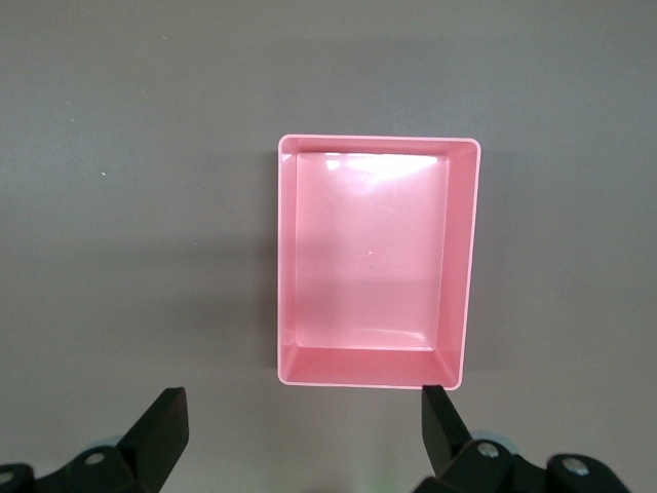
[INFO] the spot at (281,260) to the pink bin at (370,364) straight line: 8.1 inches
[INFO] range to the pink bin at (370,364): 22.6 inches
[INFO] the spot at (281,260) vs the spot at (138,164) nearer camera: The spot at (281,260)
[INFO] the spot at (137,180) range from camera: 23.2 inches
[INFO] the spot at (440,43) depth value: 21.4 inches
